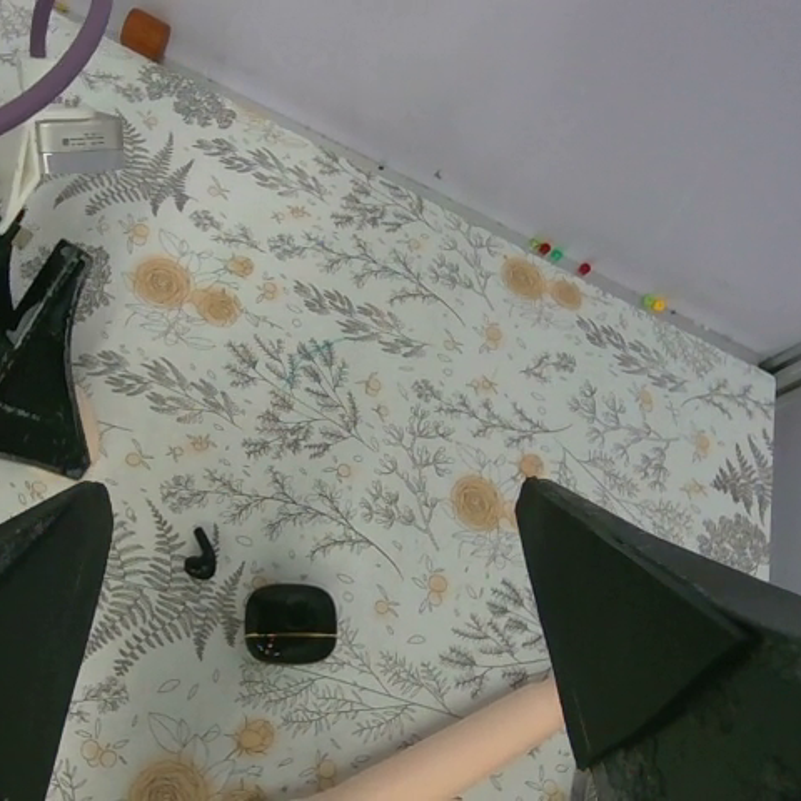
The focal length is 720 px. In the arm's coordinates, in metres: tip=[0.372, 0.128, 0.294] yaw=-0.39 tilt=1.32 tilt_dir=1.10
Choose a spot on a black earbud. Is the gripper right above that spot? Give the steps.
Black earbud: pixel (199, 566)
Going straight down, the gripper lands at: (169, 649)
Offset right in the picture: about 0.013 m
Offset up in the picture: about 0.045 m
Picture right, in the arm's axes = (cos(yaw), sin(yaw)) = (cos(-0.39), sin(-0.39)) = (0.925, -0.380)
Picture up, in the arm's axes = (-sin(yaw), cos(yaw)) = (0.380, 0.925)
Move = offset right * picture right + offset up * picture up = 0.013 * (0.925, -0.380) + 0.045 * (0.380, 0.925) = (0.029, 0.037) m
Goal = tip + move = (0.372, 0.128) + (0.029, 0.037) = (0.401, 0.165) m
Distance to move = sqrt(0.029^2 + 0.037^2) = 0.047 m
Lined up (within 0.02 m)? 0.047 >= 0.02, so no
